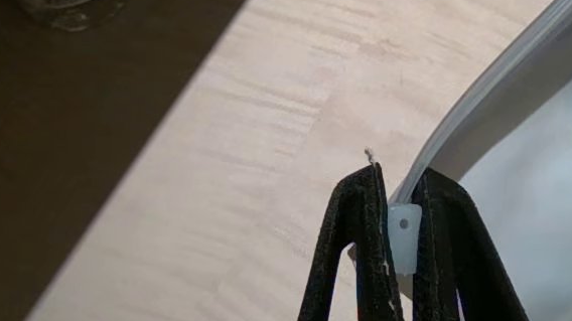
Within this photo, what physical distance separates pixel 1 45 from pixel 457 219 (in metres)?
0.373

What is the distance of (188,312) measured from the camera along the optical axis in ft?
1.042

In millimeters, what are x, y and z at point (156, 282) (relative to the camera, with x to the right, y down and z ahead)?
(-63, 61, 327)

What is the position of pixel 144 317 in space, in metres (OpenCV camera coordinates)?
(-0.067, 0.076, 0.319)

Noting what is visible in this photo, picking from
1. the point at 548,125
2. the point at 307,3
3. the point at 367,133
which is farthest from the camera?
the point at 307,3

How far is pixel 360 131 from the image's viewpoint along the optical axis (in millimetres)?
360

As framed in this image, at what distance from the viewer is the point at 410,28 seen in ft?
1.287

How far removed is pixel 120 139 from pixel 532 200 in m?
0.273

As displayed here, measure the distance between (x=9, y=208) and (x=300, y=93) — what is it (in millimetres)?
167

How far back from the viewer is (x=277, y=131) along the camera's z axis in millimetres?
365

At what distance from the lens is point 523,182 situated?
140 mm

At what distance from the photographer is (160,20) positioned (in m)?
0.412

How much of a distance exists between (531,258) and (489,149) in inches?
1.11

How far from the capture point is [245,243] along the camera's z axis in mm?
333

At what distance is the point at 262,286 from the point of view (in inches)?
12.61

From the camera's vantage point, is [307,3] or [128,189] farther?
[307,3]

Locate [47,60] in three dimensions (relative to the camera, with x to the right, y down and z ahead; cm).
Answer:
(-13.9, -5.8, 40.5)

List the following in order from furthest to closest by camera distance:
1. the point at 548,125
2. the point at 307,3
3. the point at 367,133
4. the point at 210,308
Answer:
the point at 307,3 → the point at 367,133 → the point at 210,308 → the point at 548,125

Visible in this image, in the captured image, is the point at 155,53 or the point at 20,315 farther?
the point at 155,53

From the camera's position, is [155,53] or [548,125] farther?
[155,53]

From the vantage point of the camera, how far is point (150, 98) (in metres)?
0.384

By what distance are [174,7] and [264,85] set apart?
0.271 feet

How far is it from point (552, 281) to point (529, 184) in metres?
0.023
